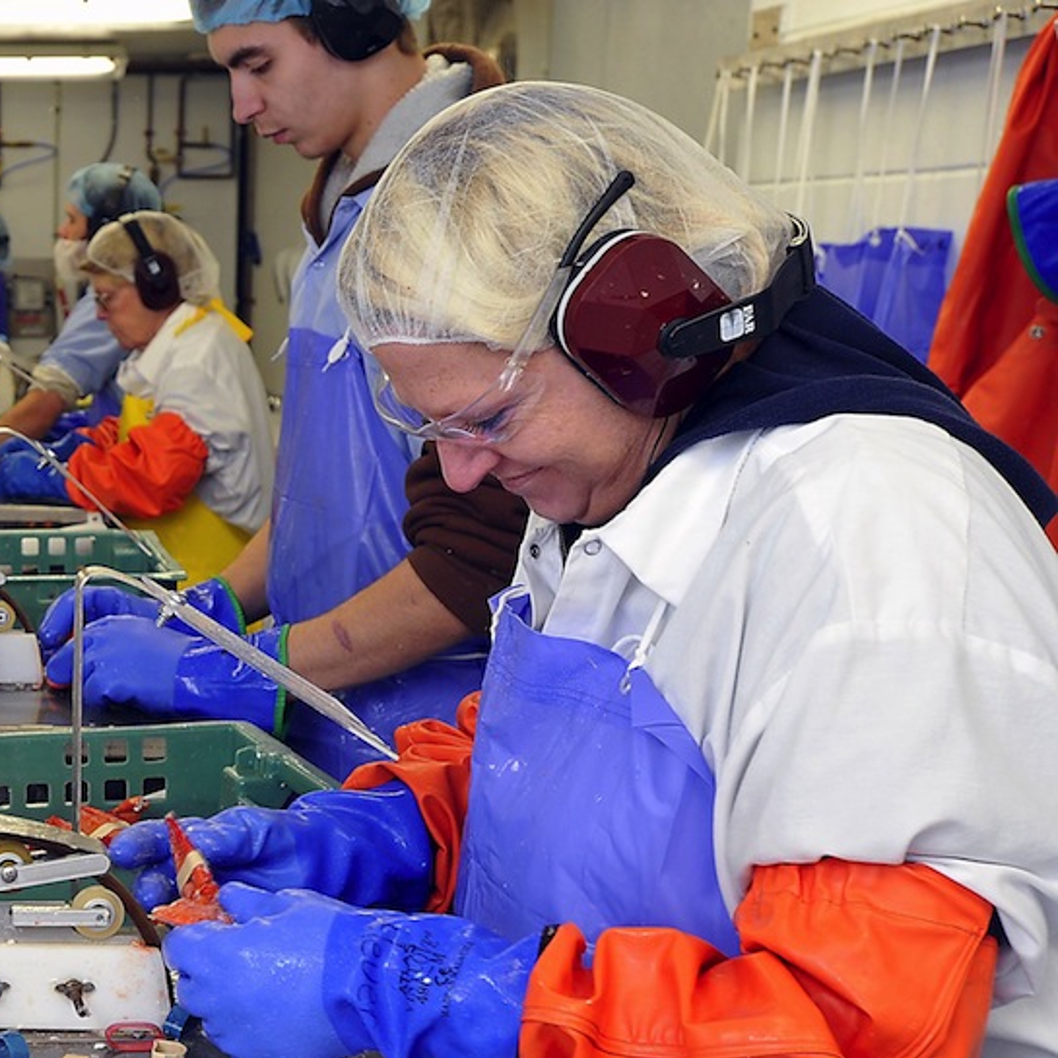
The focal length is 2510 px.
how far away is the blue rubber glove at pixel <350, 985> from the camera in this shot
Tell me briefly. Answer: Roughly 1.86 m from the viewpoint.
Tell me how far into the scene the green plastic crate at pixel <0, 781> sits, measured from the camera. Tell me briefly. Answer: I'd say 2.73 m.
